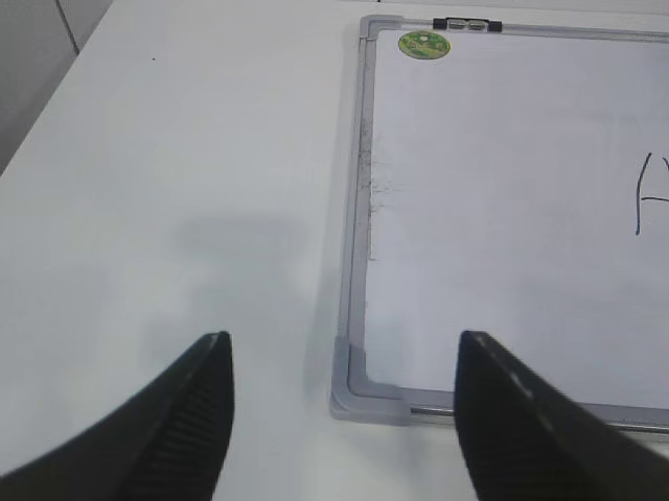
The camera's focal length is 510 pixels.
The surface at (268,65) and the board at (502,230) sit about 0.28 meters from each other.
Going straight from the surface at (144,79) to the surface at (516,71) covers 0.35 meters.
The extra depth of the board at (502,230) over the surface at (629,359) is 0.06 meters.
